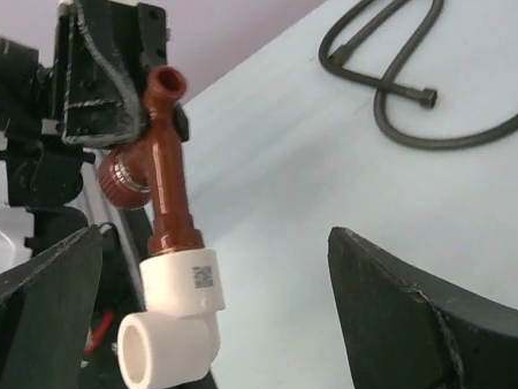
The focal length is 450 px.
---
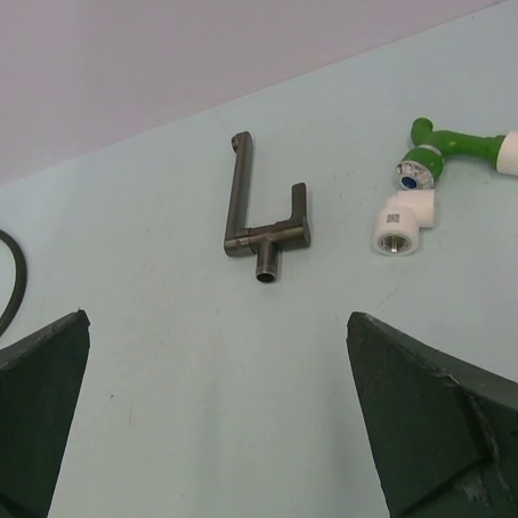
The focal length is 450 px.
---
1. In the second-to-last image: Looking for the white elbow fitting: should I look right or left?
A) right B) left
B
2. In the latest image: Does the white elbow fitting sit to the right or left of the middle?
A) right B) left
A
